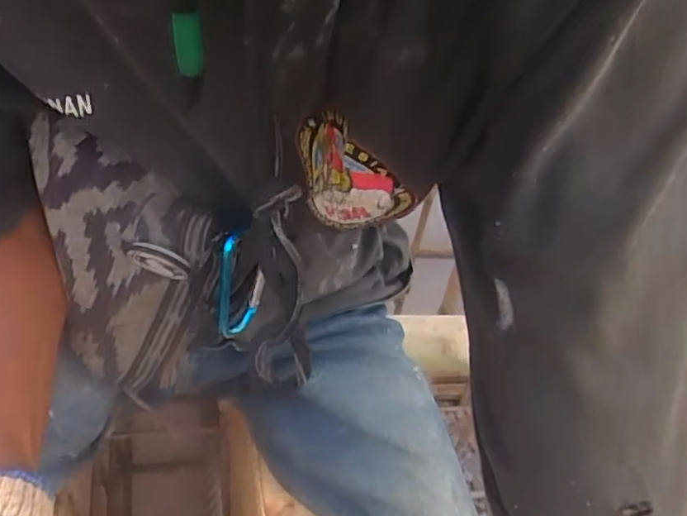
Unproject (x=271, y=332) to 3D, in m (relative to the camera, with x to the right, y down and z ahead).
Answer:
(-0.054, 0.055, 0.460)

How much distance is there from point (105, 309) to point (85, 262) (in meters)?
0.03

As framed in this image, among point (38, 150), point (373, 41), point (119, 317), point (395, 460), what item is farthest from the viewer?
point (395, 460)

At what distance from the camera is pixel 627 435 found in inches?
7.43

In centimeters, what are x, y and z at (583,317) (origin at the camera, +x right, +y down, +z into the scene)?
(7.1, 1.8, 18.9)

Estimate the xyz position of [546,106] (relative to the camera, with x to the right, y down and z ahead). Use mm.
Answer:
(59, -45, 188)

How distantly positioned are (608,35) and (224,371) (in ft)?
1.28

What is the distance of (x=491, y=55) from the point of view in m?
0.20

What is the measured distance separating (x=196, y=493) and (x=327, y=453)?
0.62 meters

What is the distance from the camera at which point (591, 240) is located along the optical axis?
0.19 meters

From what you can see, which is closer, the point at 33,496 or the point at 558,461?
the point at 558,461

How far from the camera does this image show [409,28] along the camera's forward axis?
8.50 inches

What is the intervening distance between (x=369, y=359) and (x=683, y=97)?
33.2 cm

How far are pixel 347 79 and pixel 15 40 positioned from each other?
152 millimetres

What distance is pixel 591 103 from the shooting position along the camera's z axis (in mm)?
184

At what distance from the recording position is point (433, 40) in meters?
0.21

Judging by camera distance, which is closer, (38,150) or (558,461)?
(558,461)

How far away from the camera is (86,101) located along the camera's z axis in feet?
0.95

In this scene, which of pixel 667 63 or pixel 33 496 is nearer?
pixel 667 63

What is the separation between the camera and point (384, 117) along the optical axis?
0.824ft

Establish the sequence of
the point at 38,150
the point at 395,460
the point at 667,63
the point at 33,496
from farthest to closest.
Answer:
the point at 395,460, the point at 38,150, the point at 33,496, the point at 667,63

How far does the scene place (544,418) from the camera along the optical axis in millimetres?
196

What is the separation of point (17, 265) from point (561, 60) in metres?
0.30
